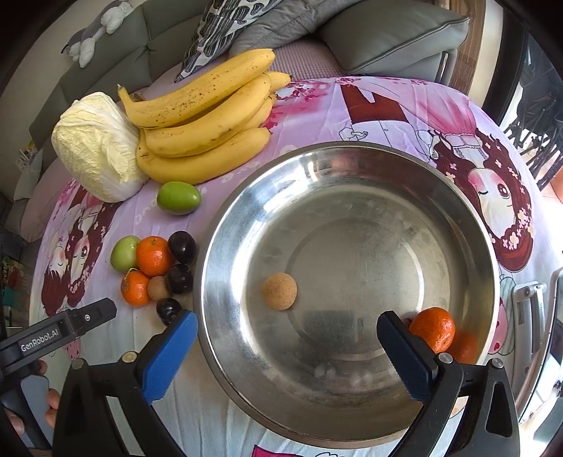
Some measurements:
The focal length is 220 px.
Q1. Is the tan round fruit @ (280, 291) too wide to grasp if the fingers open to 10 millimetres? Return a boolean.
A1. true

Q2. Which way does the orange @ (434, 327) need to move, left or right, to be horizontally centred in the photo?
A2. left

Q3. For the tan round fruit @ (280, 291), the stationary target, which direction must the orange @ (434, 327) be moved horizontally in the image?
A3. left

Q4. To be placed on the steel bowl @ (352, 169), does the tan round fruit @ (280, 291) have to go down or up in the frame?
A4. up

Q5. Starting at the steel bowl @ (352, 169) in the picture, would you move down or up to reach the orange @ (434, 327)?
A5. down

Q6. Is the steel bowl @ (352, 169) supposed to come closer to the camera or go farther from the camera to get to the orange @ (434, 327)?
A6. closer

